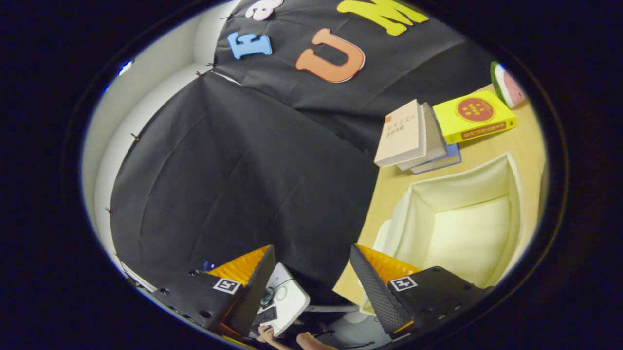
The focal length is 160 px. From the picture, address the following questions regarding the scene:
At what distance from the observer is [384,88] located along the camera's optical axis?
1.885 ft

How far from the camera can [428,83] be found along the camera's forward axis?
1.386ft

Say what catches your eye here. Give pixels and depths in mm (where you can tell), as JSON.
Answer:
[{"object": "wooden table", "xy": [390, 186], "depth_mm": 496}, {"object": "storage box", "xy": [467, 228]}, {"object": "yellow book", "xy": [474, 117]}, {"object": "watermelon-slice toy", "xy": [508, 85]}]

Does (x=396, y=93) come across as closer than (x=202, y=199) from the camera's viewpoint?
Yes

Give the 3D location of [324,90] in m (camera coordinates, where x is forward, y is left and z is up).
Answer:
(0.733, -0.049, 0.548)

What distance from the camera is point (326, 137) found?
3.049ft

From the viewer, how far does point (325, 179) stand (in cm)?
90.0

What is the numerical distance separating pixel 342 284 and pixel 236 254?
602 mm

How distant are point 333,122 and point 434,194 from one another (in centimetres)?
81.3

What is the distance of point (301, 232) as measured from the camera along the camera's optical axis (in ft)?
2.73

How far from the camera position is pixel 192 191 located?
25.06 inches

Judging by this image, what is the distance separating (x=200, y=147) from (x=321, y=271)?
3.616 ft

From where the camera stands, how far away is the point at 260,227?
0.77 m

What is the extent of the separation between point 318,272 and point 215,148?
1036mm

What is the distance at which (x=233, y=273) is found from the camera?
0.07 m

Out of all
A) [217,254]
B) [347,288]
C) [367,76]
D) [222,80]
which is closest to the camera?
[347,288]

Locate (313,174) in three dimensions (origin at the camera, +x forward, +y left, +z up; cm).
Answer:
(89.0, 1.3, 2.0)

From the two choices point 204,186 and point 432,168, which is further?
point 204,186
